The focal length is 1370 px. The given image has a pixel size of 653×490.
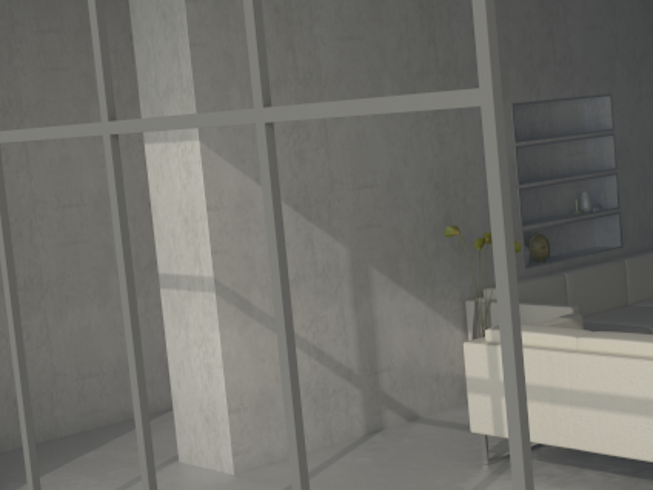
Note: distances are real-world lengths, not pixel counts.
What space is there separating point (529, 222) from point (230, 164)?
2312mm

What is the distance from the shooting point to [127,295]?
207 inches

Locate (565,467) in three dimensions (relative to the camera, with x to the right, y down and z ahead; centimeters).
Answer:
(111, 103, 626)

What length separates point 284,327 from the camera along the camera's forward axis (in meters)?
4.52

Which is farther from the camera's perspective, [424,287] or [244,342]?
[424,287]

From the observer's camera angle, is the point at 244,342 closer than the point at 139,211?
Yes

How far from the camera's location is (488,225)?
788 centimetres

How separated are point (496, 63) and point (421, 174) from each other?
153 inches

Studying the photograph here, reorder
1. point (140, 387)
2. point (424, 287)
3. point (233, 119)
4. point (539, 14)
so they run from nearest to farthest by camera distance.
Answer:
point (233, 119)
point (140, 387)
point (424, 287)
point (539, 14)

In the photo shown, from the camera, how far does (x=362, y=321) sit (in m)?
7.29

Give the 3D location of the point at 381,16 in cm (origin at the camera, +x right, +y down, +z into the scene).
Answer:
(29, -123, 733)

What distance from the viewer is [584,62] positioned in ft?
27.6

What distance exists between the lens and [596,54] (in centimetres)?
848

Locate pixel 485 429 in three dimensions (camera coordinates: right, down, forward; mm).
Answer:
(750, 866, 6394)

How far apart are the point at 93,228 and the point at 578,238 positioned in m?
3.04

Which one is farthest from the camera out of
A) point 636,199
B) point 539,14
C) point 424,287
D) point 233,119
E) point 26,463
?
point 636,199

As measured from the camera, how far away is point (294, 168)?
698cm

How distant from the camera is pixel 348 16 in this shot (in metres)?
7.19

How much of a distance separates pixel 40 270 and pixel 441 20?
267cm

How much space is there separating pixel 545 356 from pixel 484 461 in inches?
28.2

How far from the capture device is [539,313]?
7292 millimetres

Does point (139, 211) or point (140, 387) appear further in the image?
point (139, 211)

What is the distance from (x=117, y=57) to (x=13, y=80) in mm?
682
